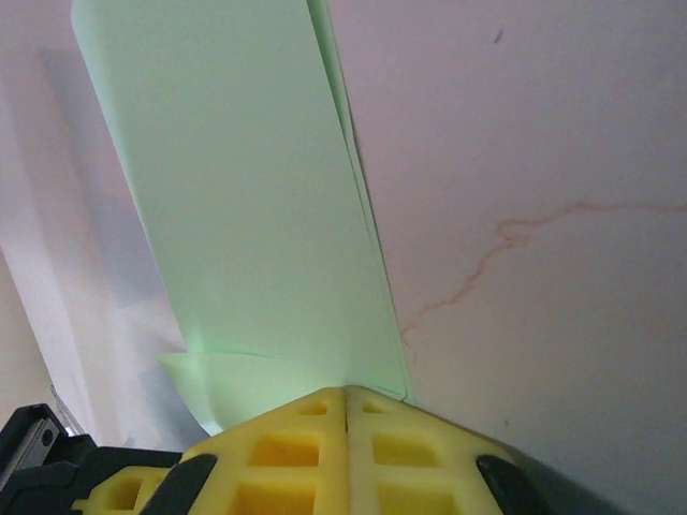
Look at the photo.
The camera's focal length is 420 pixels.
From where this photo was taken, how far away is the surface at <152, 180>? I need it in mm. 136 millimetres or so.
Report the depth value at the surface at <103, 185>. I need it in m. Maybe 0.173 metres.
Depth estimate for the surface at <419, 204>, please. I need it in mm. The camera is 65 millimetres from the surface at <419, 204>.
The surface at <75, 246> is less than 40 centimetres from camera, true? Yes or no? Yes.
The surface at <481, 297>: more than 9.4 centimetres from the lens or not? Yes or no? No.
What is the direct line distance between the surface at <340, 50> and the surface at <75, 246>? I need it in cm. Close to 23.6 centimetres.
